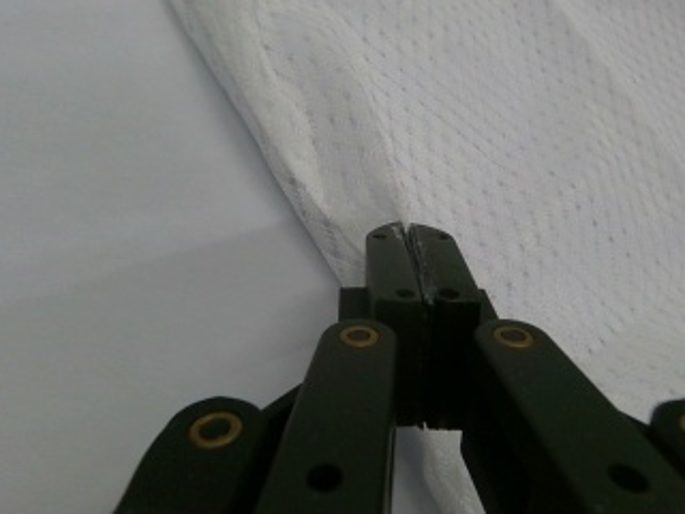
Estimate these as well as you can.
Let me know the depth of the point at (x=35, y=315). 0.111 m
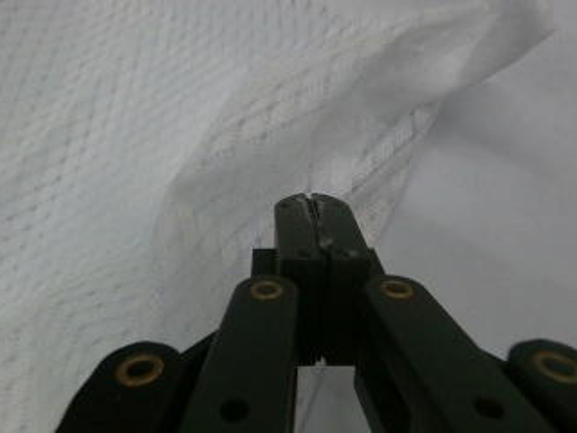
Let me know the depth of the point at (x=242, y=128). 0.134 m
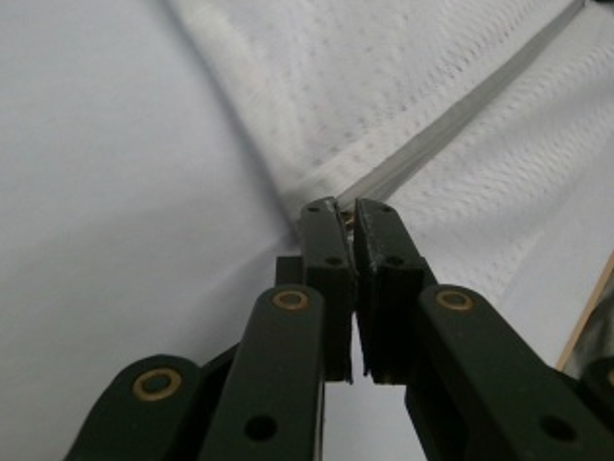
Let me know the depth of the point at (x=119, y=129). 0.113 m
